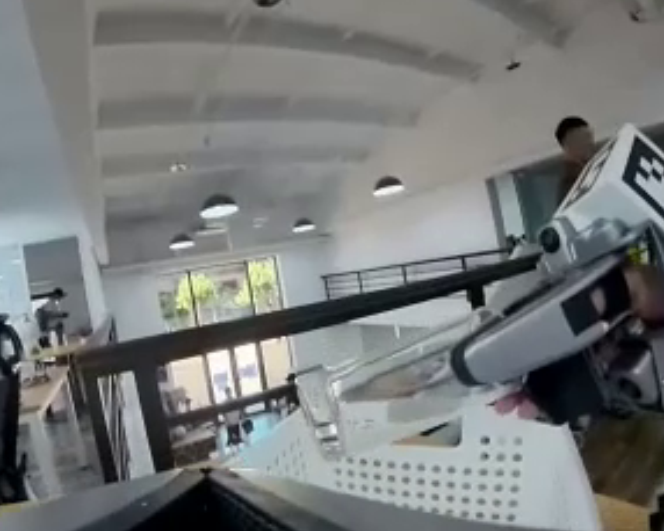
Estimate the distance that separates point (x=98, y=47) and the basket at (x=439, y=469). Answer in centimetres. 382.0 cm
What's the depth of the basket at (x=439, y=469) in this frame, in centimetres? 33.8 cm
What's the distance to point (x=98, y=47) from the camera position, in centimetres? 251.3 cm
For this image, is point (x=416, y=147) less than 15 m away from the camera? Yes
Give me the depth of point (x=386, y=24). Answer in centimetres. 390.7 cm
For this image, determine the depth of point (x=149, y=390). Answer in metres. 0.784 m
